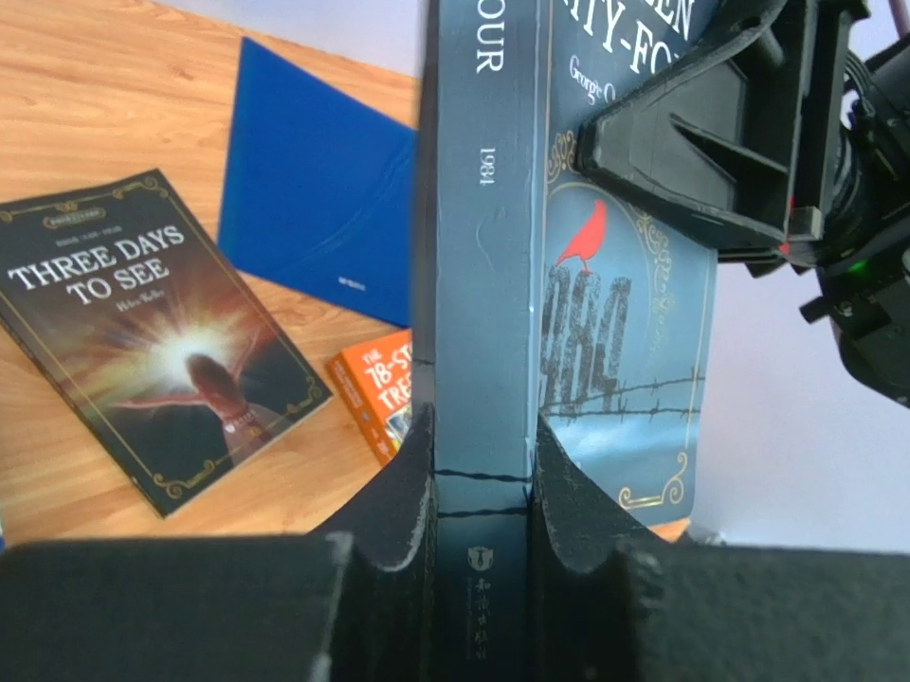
<question>Would the dark book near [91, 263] have to move leftward in the picture to reach its centre?</question>
<answer>no</answer>
<question>If only the right half of the picture were kept, would the dark book be cropped out?</question>
<answer>yes</answer>
